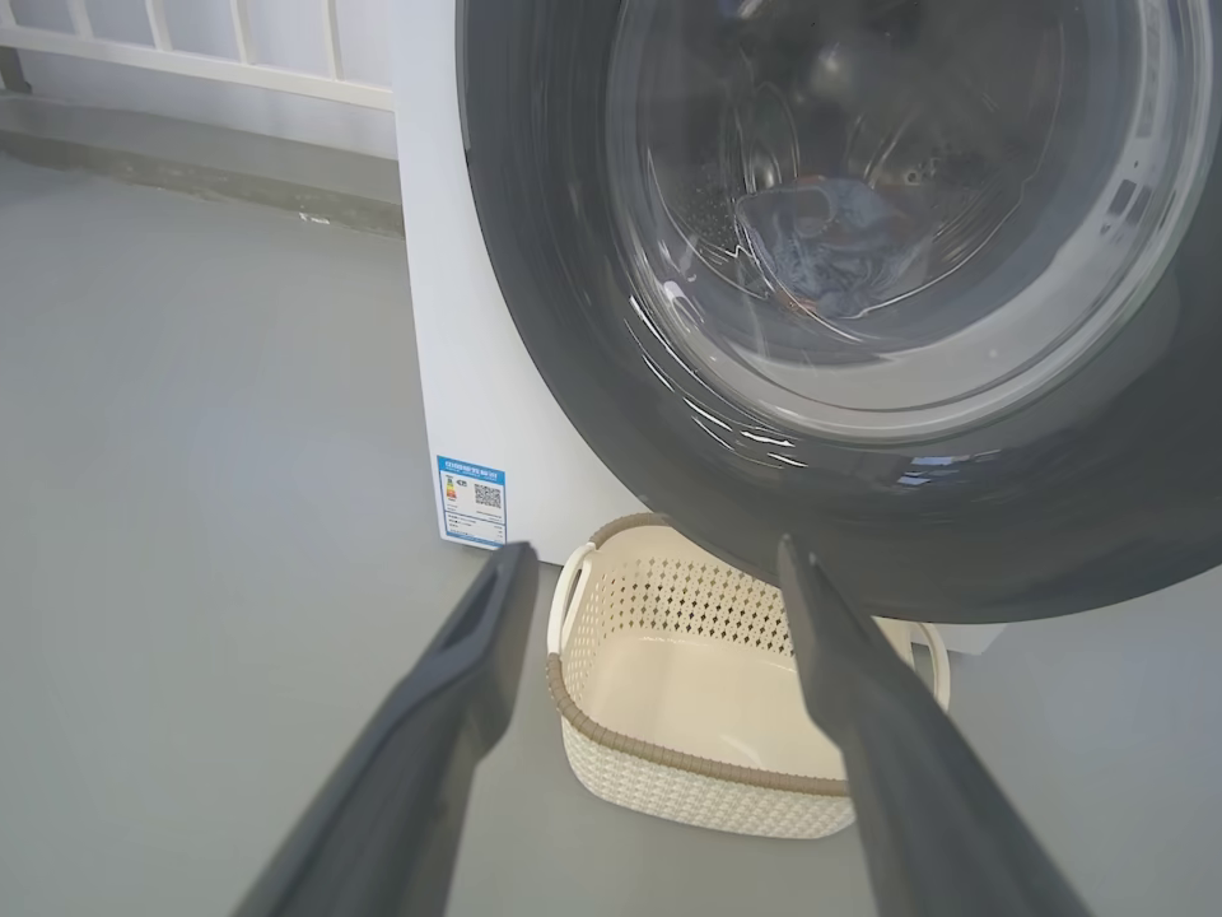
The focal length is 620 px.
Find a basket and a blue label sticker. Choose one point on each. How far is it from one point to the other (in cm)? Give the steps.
Basket: pixel (702, 670), depth ≈ 58.6 cm
Blue label sticker: pixel (469, 482), depth ≈ 57.8 cm
Offset across the image ≈ 28.1 cm
Depth offset = 58.6 - 57.8 = 0.8 cm
Straight-line distance = √(offset across the image² + depth offset²) = √(28.1² + 0.8²) = 28.1 cm
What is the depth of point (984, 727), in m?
0.574
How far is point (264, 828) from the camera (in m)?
0.421
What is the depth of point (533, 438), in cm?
53.5
